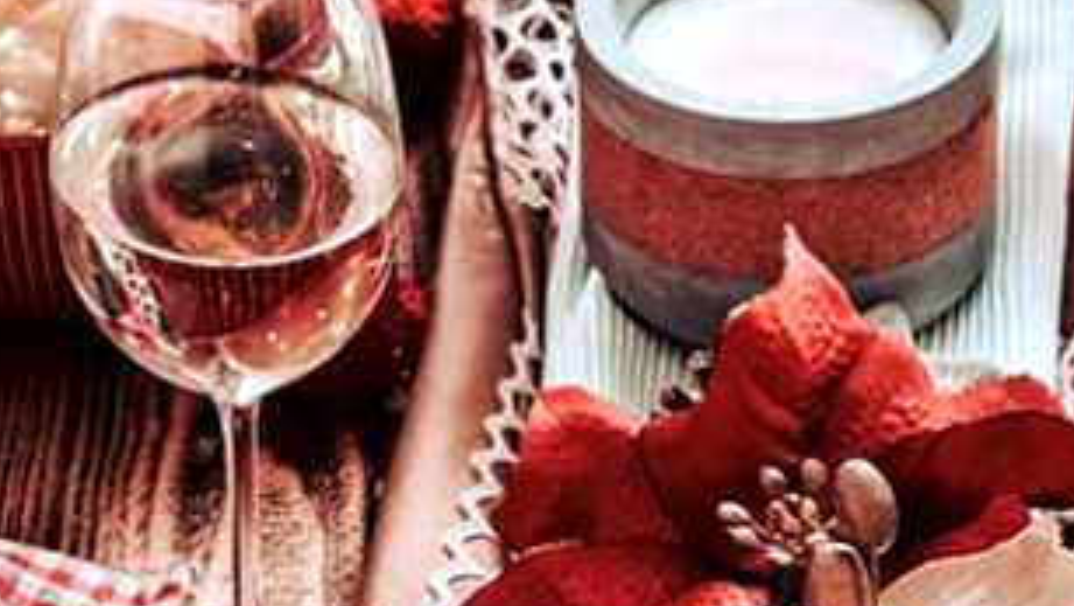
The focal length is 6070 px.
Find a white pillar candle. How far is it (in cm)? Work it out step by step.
Pixel: (788, 36)
Edge pixels: (631, 40), (946, 36)
Span in the image = √((946 − 631)² + (40 − 36)²) = 315 px
True span ≈ 8.1 cm
Depth = focal length × true span ÷ span in the image = 6070 × 8.1 ÷ 315 = 156.1 cm
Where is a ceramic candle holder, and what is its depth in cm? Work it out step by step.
Pixel: (785, 106)
Edge pixels: (585, 155), (995, 57)
Span in the image = √((995 − 585)² + (155 − 57)²) = 422 px
True span ≈ 10.7 cm
Depth = focal length × true span ÷ span in the image = 6070 × 10.7 ÷ 422 = 153.9 cm
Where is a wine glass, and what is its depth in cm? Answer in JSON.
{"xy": [225, 239], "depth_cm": 139.1}
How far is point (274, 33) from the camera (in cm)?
138.7
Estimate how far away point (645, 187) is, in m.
1.532
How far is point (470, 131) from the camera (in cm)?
167.2
